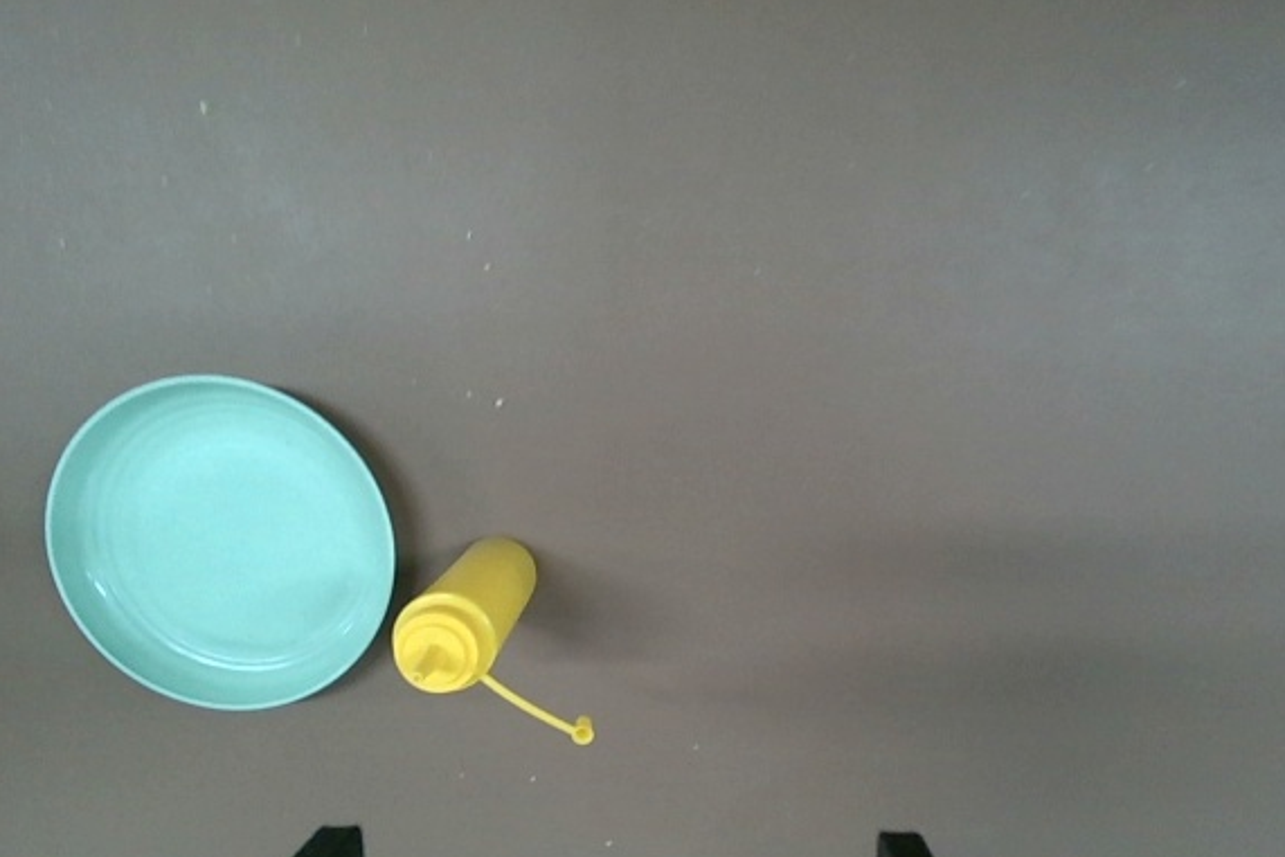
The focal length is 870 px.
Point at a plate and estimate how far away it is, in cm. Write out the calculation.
Pixel: (219, 529)
Opposite edges: (93, 416), (346, 669)
Size in pixels = √((346 - 93)² + (669 - 416)²) = 358 px
Physical size ≈ 19.9 cm
Depth = focal length · physical size / size in pixels = 870 · 19.9 / 358 = 48.4 cm
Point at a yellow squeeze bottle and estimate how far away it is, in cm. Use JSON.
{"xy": [448, 633], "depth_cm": 38.3}
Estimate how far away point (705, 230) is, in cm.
49.6
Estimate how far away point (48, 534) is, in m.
0.494
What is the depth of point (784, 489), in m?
0.528
